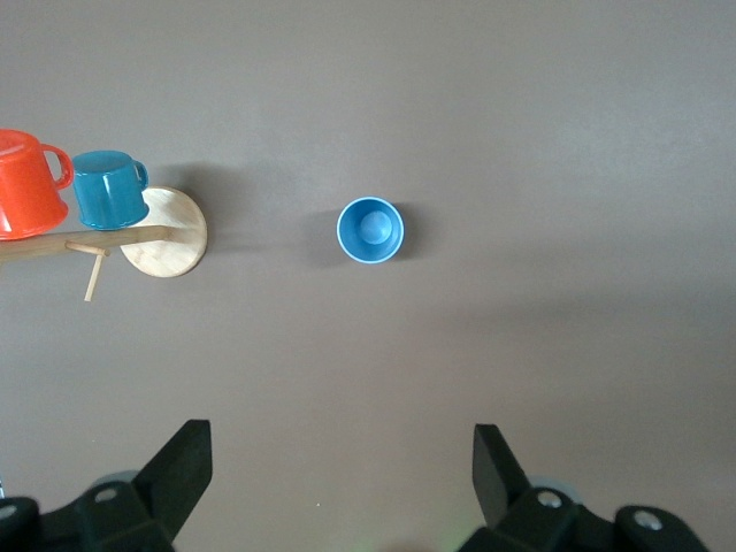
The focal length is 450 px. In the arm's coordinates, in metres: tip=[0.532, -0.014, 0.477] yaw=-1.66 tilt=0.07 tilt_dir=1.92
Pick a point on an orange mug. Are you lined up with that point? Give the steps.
Orange mug: pixel (29, 184)
Spot straight below the gripper: (384, 285)
Gap right in the picture ≈ -0.288 m
Gap up in the picture ≈ 0.123 m
Picture right, in the arm's axes = (cos(yaw), sin(yaw)) = (cos(-1.66), sin(-1.66)) = (-0.089, -0.996)
Picture up, in the arm's axes = (-sin(yaw), cos(yaw)) = (0.996, -0.089)
Move = gap right × picture right + gap up × picture up = -0.288 × (-0.089, -0.996) + 0.123 × (0.996, -0.089) = (0.148, 0.276) m
New position = tip + move = (0.532, -0.014) + (0.148, 0.276) = (0.680, 0.262) m
Length of the move = √(0.148² + 0.276²) = 0.313 m
Lined up (within 0.02 m)? 0.313 ≥ 0.02, so no
